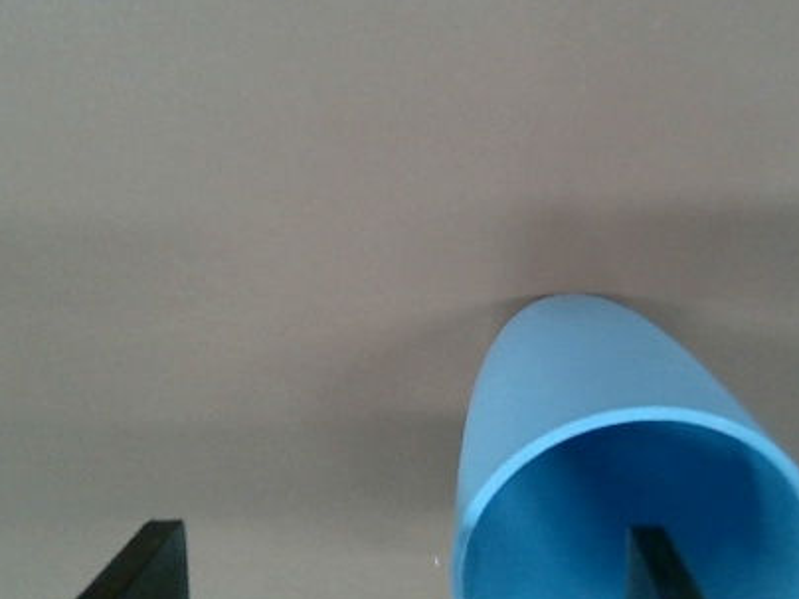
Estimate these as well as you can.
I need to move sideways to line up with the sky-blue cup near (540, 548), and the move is 0.032 metres right.
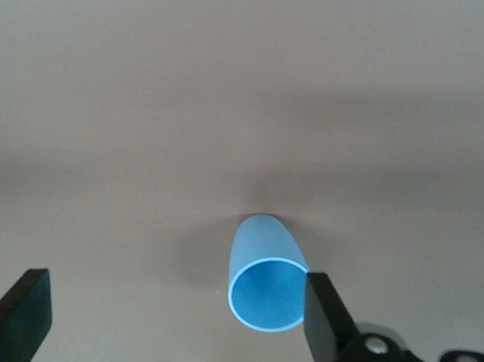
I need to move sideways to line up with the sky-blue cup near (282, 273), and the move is 0.089 metres right.
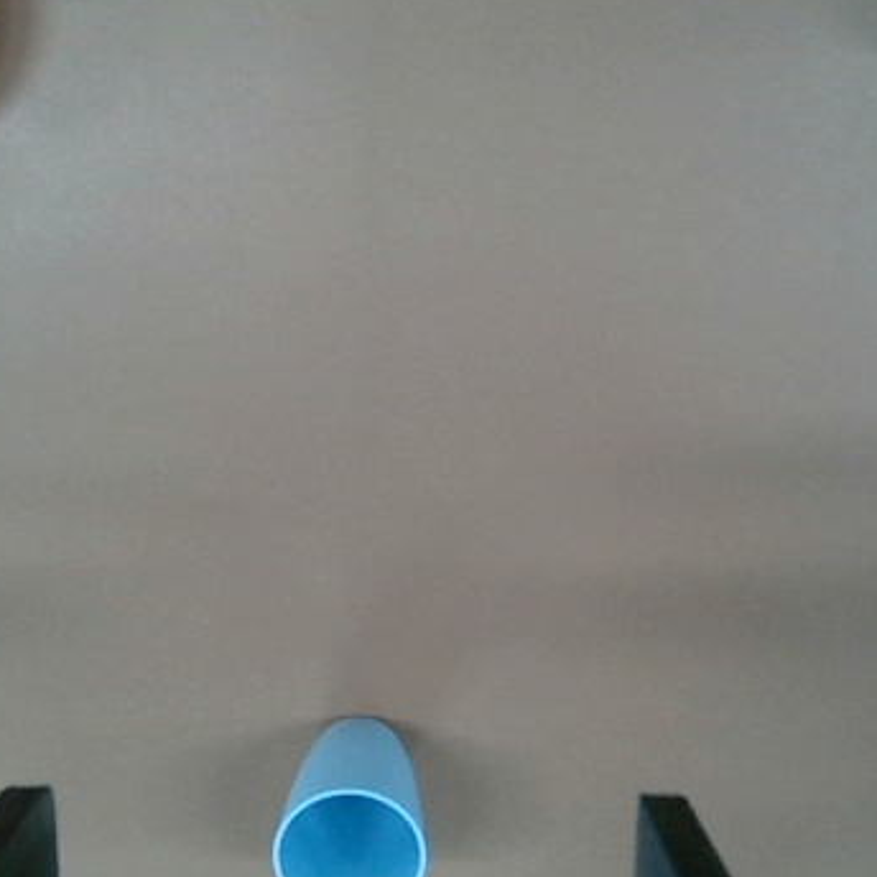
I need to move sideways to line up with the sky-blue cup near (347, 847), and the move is 0.026 metres left.
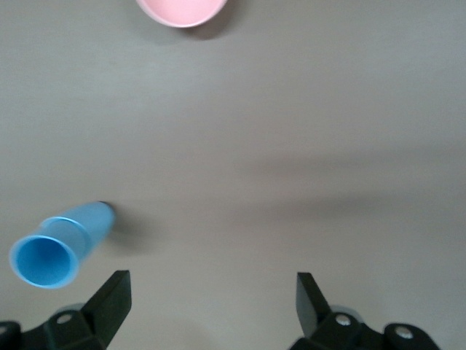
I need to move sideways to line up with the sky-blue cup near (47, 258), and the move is 0.253 metres left.
